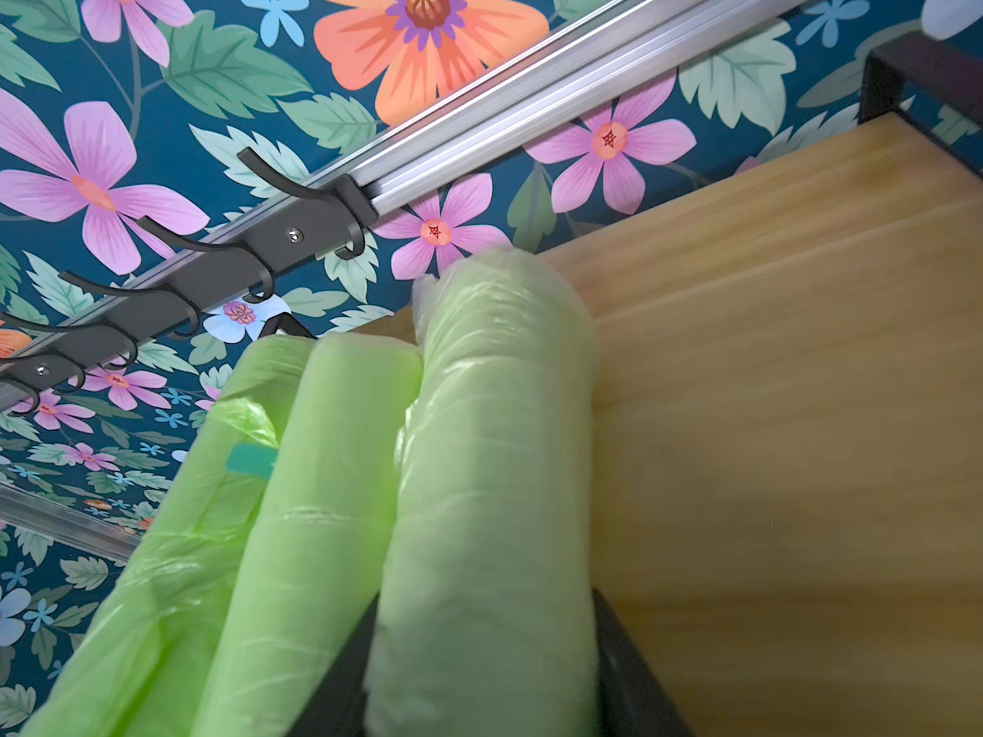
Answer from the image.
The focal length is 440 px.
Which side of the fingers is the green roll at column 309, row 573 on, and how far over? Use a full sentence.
The side-to-side move that centers the gripper on the green roll at column 309, row 573 is 0.041 m to the left.
